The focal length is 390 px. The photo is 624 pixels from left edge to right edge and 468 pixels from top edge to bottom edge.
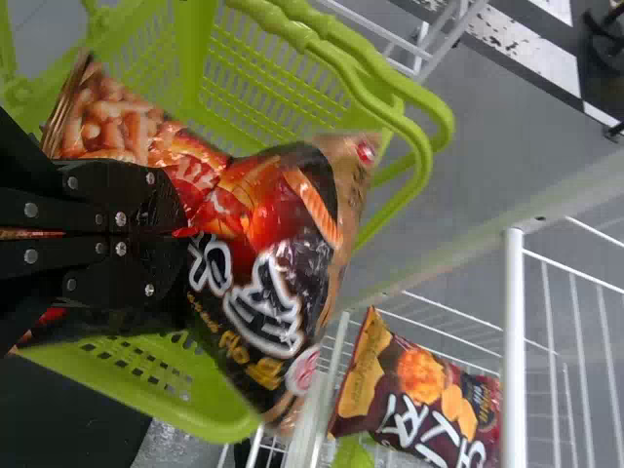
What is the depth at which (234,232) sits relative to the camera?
0.509 ft

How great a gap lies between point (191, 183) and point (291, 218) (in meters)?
0.050

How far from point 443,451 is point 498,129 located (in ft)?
6.188

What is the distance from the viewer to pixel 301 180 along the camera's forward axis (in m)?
0.163

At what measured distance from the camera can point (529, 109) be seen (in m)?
2.059

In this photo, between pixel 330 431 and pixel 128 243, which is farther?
pixel 330 431

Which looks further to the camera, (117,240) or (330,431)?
(330,431)

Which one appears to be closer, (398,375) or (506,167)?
(398,375)

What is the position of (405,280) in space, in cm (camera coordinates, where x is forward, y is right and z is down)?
(35.7, 8.2, 4.5)

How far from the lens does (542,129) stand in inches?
80.39

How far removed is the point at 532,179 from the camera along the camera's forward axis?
1.903 metres

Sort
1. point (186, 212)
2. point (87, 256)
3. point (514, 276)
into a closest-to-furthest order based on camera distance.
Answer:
point (87, 256), point (186, 212), point (514, 276)

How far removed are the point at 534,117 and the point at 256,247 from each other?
7.639 feet

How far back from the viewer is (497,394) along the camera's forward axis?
0.464 meters

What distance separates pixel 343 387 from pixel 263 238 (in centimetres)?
31.8

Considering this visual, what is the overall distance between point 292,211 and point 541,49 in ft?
8.917

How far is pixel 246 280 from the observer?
15.4cm

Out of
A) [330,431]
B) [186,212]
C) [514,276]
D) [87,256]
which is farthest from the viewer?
[330,431]

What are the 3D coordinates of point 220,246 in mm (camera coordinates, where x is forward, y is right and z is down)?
(157, -39, 6)

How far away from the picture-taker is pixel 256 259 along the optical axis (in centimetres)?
15.3

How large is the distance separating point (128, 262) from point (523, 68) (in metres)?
2.545

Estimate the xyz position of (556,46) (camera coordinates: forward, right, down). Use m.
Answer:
(2.320, 1.462, -1.134)

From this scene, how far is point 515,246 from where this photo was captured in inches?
9.89
